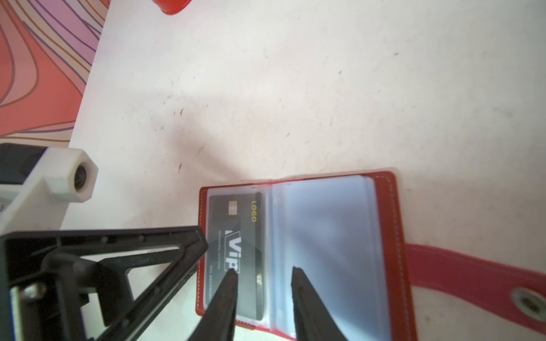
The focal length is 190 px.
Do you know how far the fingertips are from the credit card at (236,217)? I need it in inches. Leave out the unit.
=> 2.8
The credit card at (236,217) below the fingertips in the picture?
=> no
